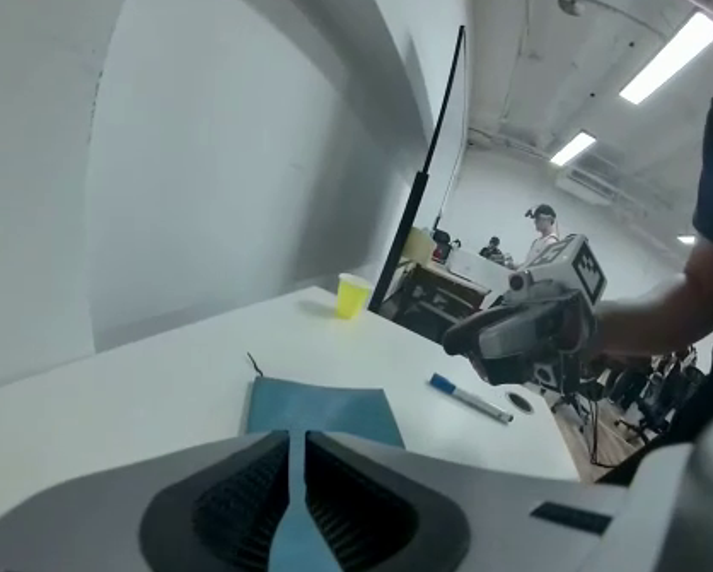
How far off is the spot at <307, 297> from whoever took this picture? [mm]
Approximately 540 millimetres.

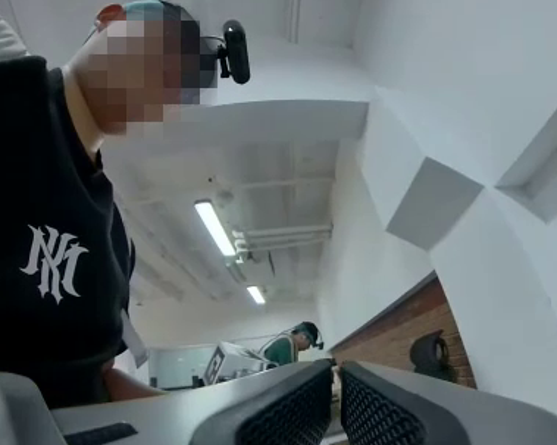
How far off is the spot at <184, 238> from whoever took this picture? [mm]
Approximately 3072 millimetres.

